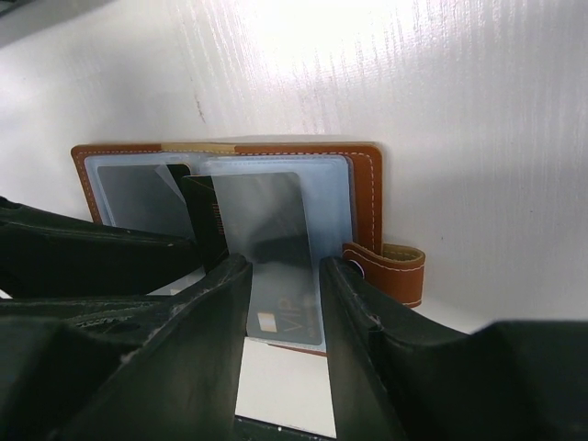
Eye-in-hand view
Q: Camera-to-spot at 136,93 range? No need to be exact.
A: 0.16 meters
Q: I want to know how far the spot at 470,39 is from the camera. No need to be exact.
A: 0.10 meters
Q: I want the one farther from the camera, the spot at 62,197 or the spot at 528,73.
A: The spot at 62,197
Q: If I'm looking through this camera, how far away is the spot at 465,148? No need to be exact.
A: 0.12 meters
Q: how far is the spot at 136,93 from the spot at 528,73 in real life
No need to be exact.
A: 0.15 meters
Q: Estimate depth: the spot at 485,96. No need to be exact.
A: 0.11 meters
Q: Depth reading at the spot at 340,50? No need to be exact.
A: 0.12 meters
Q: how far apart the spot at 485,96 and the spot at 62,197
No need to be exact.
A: 0.22 meters
